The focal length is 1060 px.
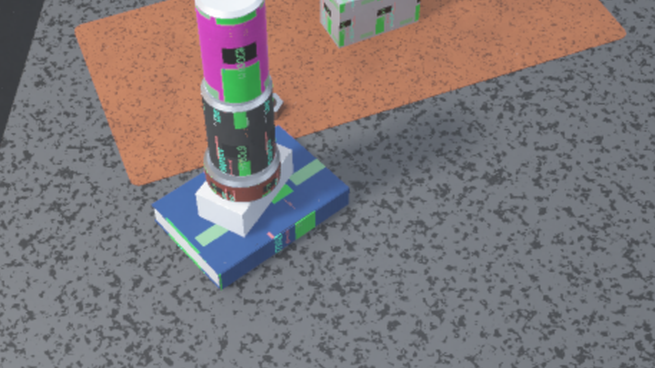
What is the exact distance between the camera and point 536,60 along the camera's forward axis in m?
1.415

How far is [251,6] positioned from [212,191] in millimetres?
266

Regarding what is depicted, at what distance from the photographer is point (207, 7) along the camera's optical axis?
97.8 centimetres

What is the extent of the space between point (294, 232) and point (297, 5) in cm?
40.7

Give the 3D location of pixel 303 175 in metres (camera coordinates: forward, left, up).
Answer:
(1.253, 0.029, 0.010)

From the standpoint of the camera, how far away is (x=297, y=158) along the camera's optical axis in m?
1.270

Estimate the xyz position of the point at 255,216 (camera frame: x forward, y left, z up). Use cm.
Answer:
(120.2, 8.1, -3.7)

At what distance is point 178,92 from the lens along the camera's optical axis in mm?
1381

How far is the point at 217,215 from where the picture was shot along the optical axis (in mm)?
1192

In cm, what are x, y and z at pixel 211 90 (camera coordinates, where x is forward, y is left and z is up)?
(106.3, 11.6, 9.4)

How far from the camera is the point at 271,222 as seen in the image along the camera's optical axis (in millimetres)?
1209

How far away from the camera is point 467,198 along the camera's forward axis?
4.175 feet

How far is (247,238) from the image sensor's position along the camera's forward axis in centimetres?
119.5

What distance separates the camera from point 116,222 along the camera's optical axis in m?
1.248
